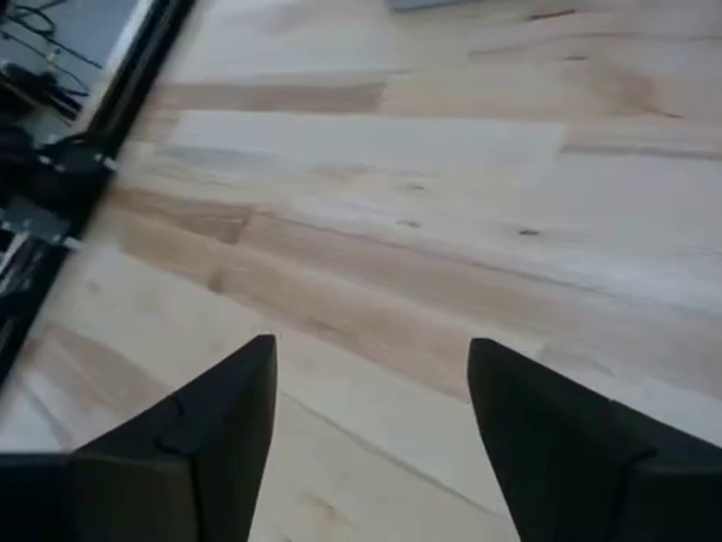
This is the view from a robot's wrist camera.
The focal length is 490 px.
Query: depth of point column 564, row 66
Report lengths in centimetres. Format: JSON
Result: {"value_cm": 31.4}
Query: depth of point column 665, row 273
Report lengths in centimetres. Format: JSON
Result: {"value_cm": 24.6}
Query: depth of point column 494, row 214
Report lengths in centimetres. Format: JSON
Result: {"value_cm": 30.2}
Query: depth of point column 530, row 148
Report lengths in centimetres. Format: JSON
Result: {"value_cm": 30.6}
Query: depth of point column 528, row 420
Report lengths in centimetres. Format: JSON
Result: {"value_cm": 8.3}
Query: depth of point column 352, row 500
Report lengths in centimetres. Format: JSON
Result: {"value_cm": 28.1}
